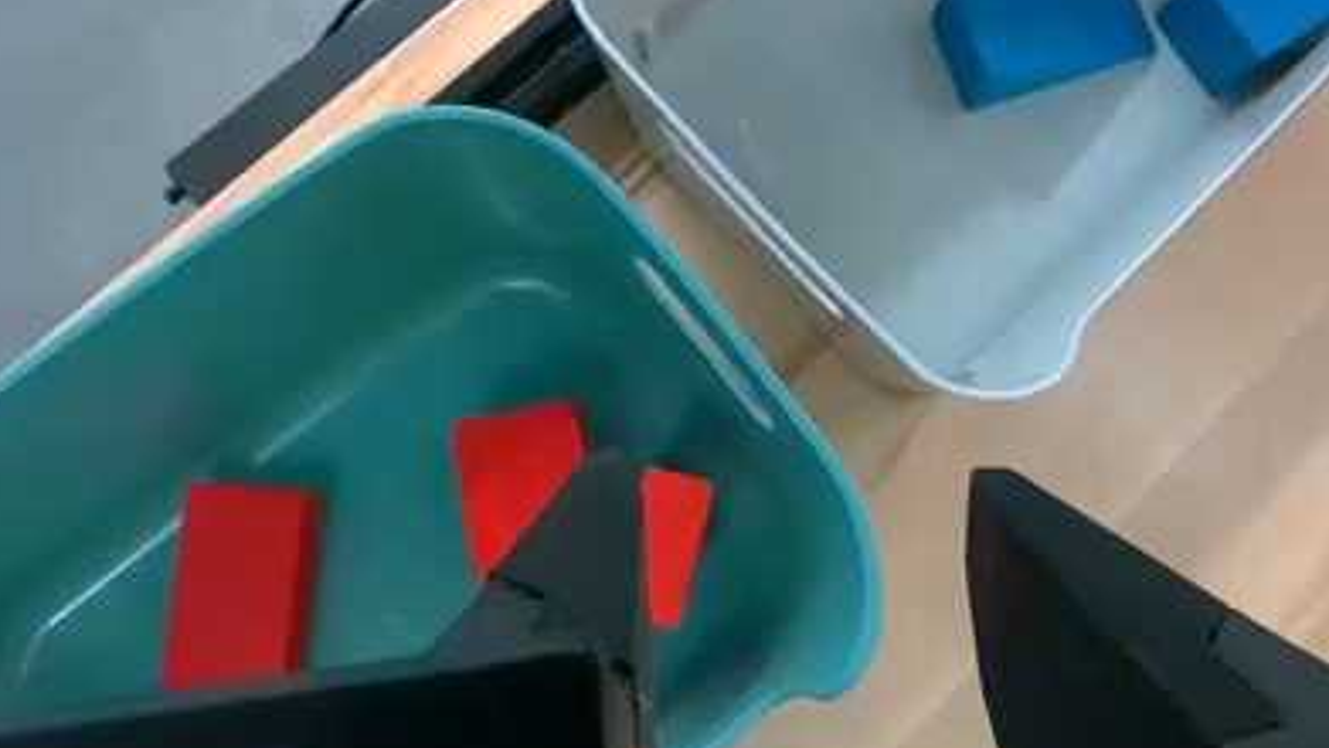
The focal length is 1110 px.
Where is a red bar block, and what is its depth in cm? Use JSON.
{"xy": [678, 494], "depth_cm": 22.7}
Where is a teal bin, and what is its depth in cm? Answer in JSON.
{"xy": [443, 283], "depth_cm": 28.1}
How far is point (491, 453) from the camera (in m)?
0.25
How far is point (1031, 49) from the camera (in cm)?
28.9
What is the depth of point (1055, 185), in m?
0.31
